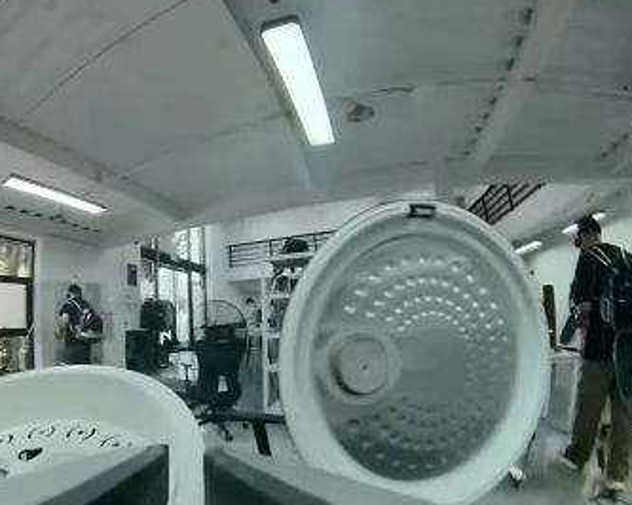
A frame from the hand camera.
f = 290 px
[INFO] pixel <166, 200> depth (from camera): 3.5m.
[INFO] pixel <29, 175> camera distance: 2.0m.
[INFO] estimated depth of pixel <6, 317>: 2.3m.
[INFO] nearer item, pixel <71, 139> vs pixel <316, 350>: Pixel <316, 350>.
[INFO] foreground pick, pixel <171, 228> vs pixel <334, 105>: Pixel <334, 105>.
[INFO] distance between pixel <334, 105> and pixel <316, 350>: 2.6m.
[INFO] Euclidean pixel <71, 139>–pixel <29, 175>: 0.8m.
